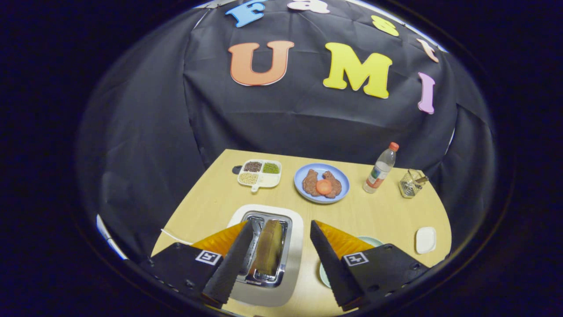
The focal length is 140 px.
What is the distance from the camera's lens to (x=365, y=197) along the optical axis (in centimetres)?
46.0

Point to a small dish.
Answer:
(425, 240)

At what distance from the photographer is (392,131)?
2.061 ft

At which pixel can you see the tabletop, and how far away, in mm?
(374, 215), 383 mm

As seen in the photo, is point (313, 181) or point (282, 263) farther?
point (313, 181)

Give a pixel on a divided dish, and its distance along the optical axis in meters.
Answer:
[259, 174], 0.522 meters

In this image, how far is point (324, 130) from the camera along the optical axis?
70.2 cm

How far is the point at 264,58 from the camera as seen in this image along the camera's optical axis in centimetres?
49.4

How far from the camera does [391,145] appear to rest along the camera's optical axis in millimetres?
360

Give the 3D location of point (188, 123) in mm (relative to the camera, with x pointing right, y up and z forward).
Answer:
(-547, 244, 635)

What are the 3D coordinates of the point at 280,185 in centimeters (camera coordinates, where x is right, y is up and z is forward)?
(-1.8, -9.9, 50.6)

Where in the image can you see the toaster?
(267, 254)

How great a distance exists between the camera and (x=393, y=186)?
1.660 ft

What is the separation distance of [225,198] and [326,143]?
579 millimetres

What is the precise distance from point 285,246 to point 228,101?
733 mm

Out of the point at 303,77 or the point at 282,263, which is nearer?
the point at 282,263

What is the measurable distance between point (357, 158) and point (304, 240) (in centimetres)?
64.2

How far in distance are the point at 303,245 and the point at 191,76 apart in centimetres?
97.3

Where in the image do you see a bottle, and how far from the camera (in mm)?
[380,168], 408 mm

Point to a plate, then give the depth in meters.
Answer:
(321, 183), 0.483 meters

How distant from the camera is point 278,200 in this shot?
1.458ft

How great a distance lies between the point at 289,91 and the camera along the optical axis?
0.601 meters

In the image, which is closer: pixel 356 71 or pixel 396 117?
pixel 356 71
